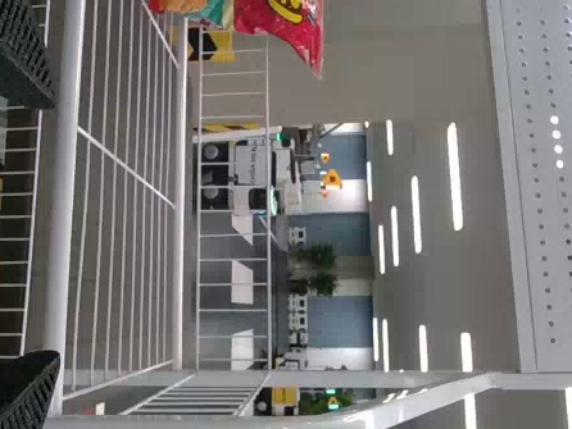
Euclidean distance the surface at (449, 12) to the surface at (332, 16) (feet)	1.2
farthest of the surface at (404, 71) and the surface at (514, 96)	surface at (404, 71)
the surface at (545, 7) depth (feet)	1.9
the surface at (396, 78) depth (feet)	6.5
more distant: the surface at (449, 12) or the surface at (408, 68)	surface at (408, 68)
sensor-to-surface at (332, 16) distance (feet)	5.5
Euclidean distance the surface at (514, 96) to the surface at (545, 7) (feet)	0.4
